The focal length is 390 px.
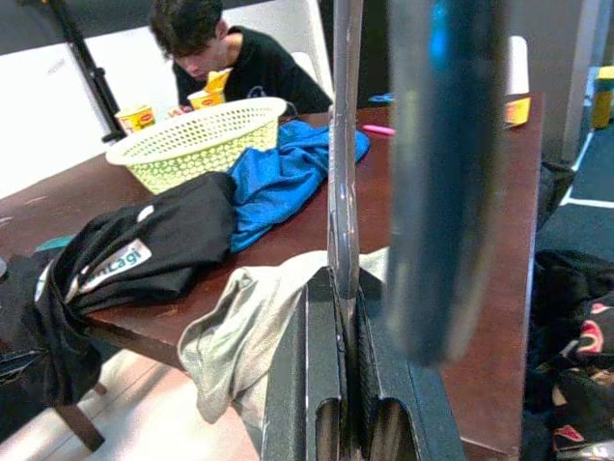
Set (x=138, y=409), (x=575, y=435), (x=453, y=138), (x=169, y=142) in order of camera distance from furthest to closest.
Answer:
(x=138, y=409)
(x=169, y=142)
(x=575, y=435)
(x=453, y=138)

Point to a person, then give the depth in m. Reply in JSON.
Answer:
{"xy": [239, 56], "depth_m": 1.113}

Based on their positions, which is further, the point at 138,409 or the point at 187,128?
the point at 138,409

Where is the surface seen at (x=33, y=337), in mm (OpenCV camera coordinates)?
(-283, 111, 405)

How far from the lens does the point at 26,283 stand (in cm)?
43.1

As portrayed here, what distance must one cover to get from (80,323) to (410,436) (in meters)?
0.433

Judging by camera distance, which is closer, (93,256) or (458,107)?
(458,107)

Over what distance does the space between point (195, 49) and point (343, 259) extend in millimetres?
1086

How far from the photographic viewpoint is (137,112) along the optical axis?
2.959ft

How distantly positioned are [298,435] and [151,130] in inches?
28.95

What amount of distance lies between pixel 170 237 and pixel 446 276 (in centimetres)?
38.4

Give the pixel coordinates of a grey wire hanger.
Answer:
[344,143]

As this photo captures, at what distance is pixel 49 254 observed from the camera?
1.540 feet

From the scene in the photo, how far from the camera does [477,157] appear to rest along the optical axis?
2.65 inches

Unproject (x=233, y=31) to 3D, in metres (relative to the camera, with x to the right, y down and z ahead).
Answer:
(-0.211, -0.569, 1.103)

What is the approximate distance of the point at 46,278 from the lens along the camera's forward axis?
0.417 meters

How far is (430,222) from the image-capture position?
0.233ft

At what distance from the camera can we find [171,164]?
1.701ft

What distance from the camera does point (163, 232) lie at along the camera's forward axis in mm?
421
